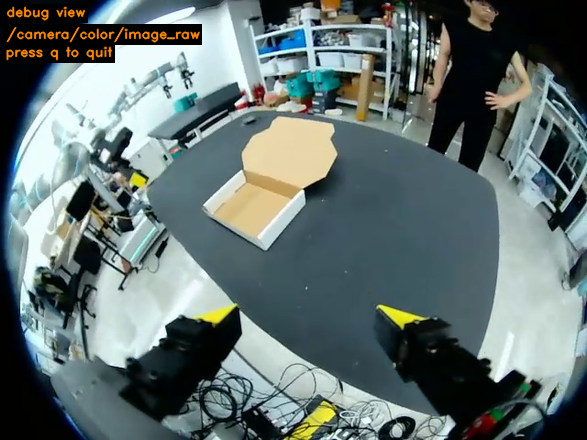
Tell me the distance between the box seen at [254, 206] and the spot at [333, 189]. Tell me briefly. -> Around 19.3 cm, point to point.
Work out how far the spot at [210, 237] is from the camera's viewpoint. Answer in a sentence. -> That's 41.2 cm.
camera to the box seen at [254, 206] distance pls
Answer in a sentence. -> Its depth is about 44.0 cm.
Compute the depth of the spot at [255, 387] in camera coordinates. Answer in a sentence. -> The spot at [255, 387] sits about 72.4 cm away.
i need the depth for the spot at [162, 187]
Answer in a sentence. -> That's 58.5 cm.
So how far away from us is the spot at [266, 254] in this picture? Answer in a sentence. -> I'd say 36.8 cm.
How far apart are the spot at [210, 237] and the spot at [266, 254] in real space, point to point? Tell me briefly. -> Approximately 15.9 cm.
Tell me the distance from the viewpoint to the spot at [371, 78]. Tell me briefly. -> Looks like 172.0 cm.
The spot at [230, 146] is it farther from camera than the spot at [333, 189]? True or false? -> true
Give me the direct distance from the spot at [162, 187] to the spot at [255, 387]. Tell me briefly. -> Roughly 101.8 cm.
